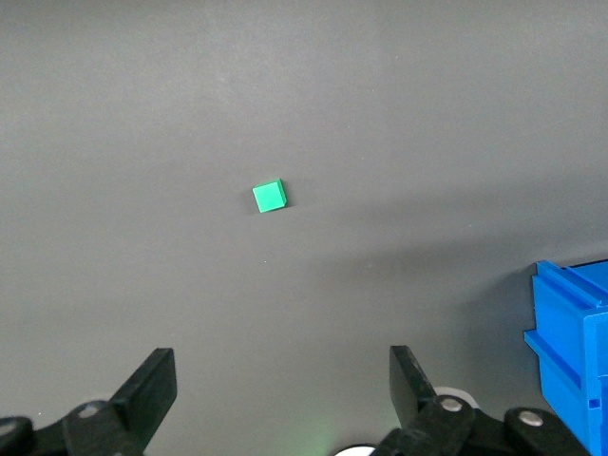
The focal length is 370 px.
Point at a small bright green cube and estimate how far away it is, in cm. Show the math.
Pixel: (269, 194)
Edges: (256, 200), (283, 191)
Span in the image = sqrt((283 - 256)^2 + (200 - 191)^2) = 28 px
Real span: about 4.2 cm
Distance = focal length * real span / span in the image = 370 * 4.2 / 28 = 55.5 cm
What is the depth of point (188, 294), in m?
0.596
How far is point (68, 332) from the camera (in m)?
0.623
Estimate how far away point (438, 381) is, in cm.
61.0
